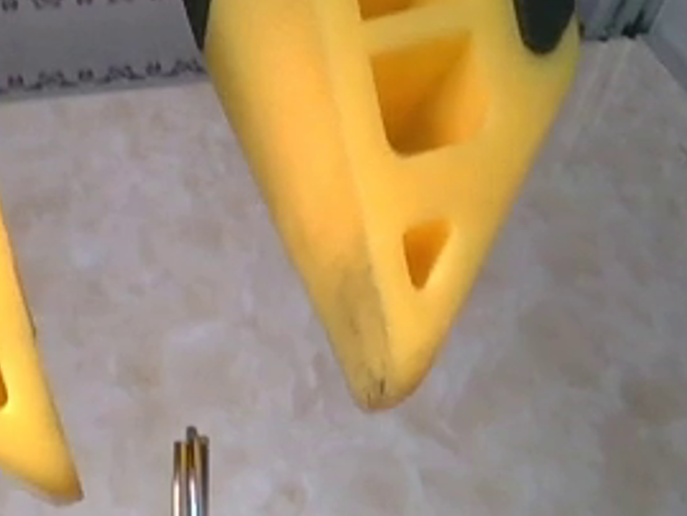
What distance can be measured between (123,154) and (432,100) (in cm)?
65.3

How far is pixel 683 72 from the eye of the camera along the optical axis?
93.0 cm

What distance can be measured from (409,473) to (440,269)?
20.33 inches

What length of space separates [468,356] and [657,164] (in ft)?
0.879

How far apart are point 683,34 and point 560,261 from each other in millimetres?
333

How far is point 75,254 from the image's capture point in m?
0.660

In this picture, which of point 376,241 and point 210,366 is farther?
point 210,366

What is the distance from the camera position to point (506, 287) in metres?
0.711

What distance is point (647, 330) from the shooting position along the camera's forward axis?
0.706 metres

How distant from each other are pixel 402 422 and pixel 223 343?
120 millimetres

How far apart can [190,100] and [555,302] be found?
31.3cm

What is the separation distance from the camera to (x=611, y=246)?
2.480 feet

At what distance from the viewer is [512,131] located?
98 mm

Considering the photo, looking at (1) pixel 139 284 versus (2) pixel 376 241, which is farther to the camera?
(1) pixel 139 284

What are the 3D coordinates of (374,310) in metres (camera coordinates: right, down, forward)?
(0.003, 0.005, 0.097)

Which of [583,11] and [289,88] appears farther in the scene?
[583,11]

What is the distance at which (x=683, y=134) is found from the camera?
33.81 inches

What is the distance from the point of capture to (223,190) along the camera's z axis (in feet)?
2.382

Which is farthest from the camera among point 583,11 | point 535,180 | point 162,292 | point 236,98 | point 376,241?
point 583,11

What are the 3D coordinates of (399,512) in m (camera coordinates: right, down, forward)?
(0.030, 0.144, 0.579)

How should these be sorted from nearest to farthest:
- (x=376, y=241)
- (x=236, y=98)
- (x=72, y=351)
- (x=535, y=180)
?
1. (x=376, y=241)
2. (x=236, y=98)
3. (x=72, y=351)
4. (x=535, y=180)

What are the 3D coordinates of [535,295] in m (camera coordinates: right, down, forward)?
(0.127, 0.025, 0.710)

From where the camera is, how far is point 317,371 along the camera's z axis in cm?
63.3
